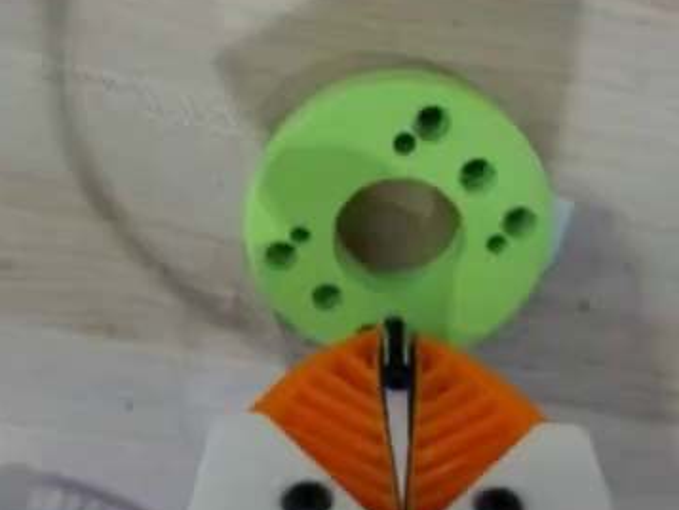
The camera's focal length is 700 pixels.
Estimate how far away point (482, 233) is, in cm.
20.1
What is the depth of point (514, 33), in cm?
19.2
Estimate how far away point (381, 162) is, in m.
0.190
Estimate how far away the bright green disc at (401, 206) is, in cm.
19.8
